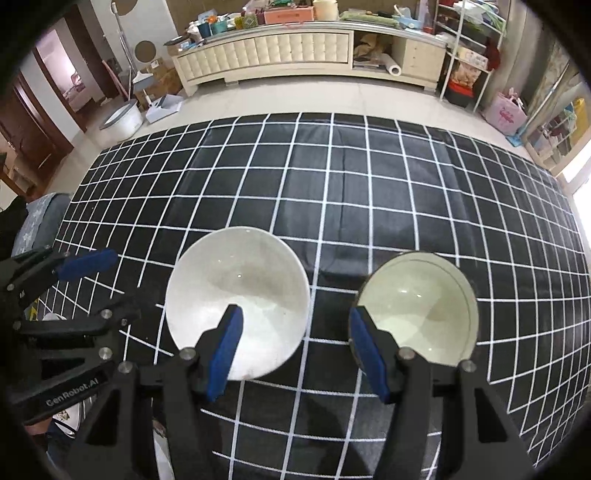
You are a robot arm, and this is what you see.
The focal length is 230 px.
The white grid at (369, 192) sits 23.7 cm from the camera.
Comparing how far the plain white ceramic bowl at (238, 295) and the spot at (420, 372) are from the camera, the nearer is the spot at (420, 372).
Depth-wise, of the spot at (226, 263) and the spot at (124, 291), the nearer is the spot at (226, 263).
